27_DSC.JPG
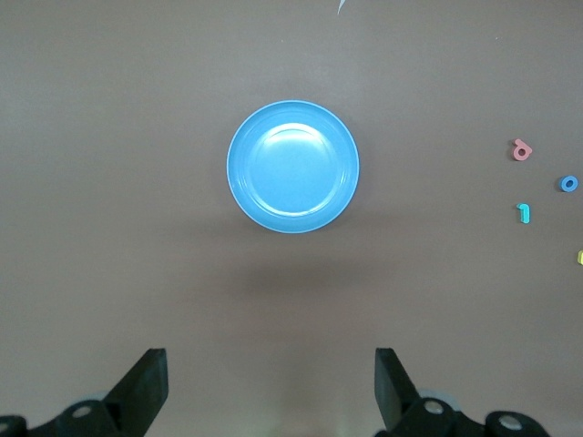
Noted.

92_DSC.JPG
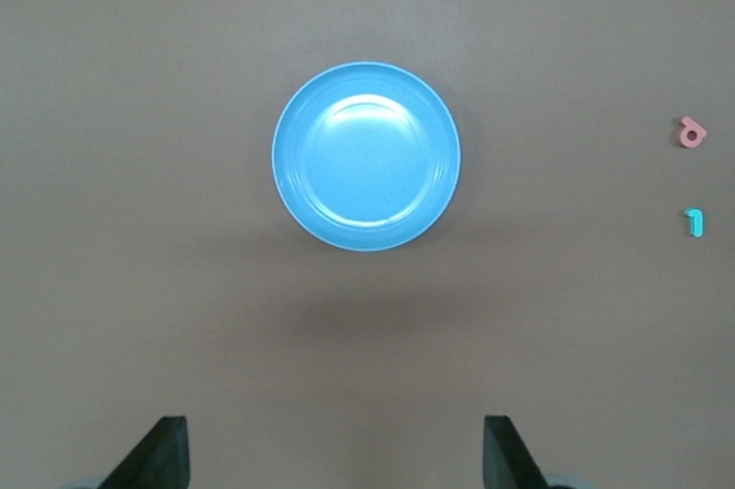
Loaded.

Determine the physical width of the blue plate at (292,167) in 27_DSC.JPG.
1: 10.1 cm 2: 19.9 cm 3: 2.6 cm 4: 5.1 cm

2

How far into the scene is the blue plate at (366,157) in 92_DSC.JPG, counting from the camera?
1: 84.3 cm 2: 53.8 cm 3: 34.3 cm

2

